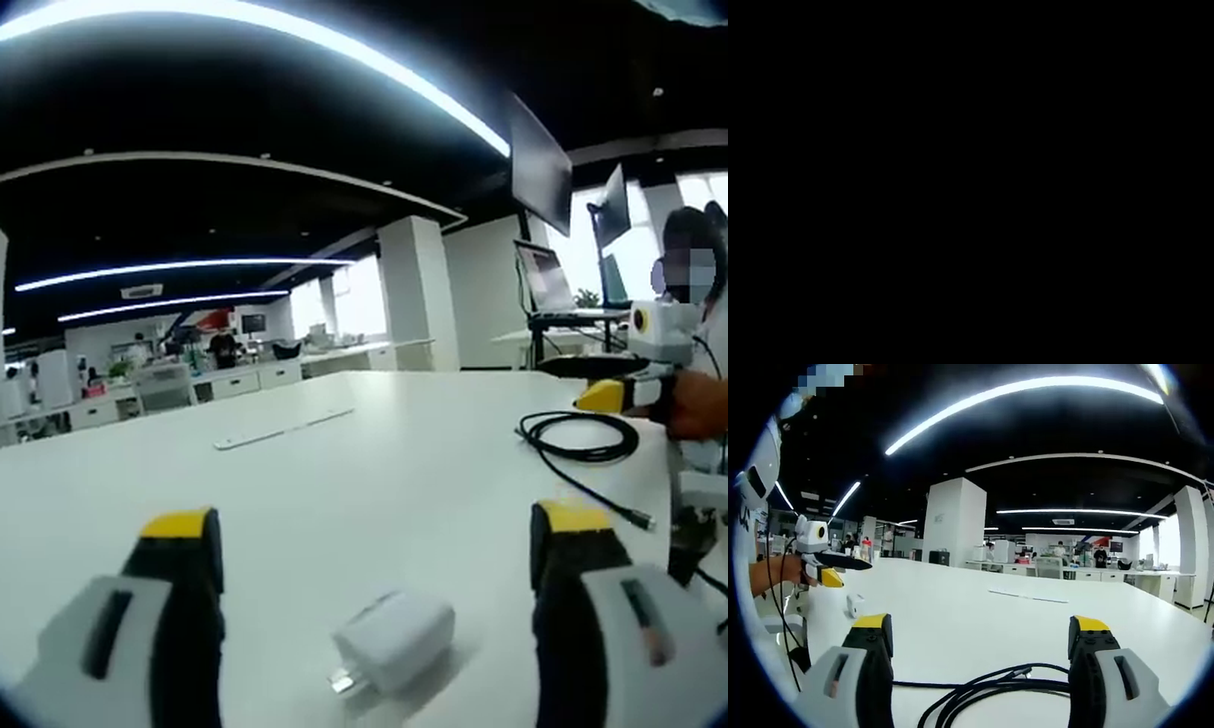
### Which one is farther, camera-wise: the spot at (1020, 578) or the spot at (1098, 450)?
I think the spot at (1098, 450).

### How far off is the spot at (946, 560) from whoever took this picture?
3.21m, roughly.

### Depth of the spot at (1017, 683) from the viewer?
It's roughly 0.12m from the lens.

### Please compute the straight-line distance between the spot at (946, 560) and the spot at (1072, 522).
The distance is about 4.10m.

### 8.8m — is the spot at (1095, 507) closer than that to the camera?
Yes.

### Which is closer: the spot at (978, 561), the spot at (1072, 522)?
The closer one is the spot at (978, 561).

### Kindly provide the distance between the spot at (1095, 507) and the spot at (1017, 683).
That's roughly 5.48m.

